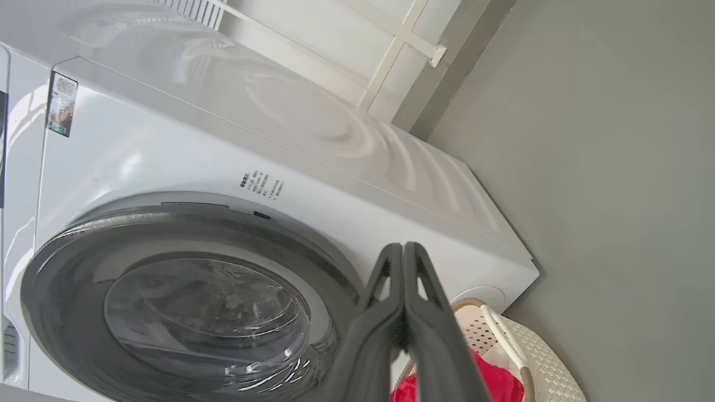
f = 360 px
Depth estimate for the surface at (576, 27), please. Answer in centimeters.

81.5 cm

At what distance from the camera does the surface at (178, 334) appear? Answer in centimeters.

65.1 cm

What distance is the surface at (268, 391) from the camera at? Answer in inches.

26.5 in

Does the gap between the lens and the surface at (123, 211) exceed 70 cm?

no

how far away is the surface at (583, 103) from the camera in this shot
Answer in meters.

0.699 m

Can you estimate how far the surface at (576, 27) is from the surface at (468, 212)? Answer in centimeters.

54.7 cm

